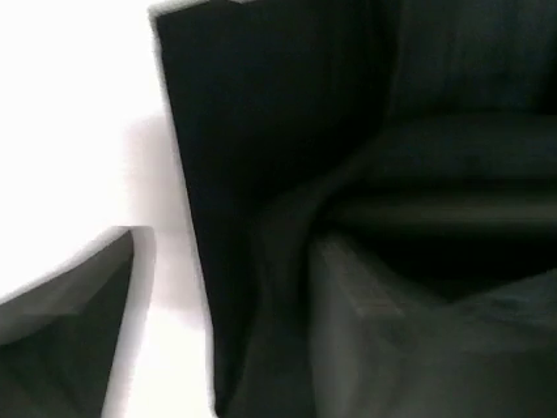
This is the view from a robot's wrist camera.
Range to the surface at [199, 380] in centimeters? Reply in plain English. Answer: The surface at [199, 380] sits 24.3 centimetres from the camera.
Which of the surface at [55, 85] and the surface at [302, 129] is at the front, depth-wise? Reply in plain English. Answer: In the depth comparison of the surface at [55, 85] and the surface at [302, 129], the closer one is the surface at [302, 129].
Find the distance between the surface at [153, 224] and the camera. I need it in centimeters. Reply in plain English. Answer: Relative to the camera, the surface at [153, 224] sits at a depth of 20.0 centimetres.
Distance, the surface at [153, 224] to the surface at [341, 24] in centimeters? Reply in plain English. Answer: The distance from the surface at [153, 224] to the surface at [341, 24] is 10.9 centimetres.
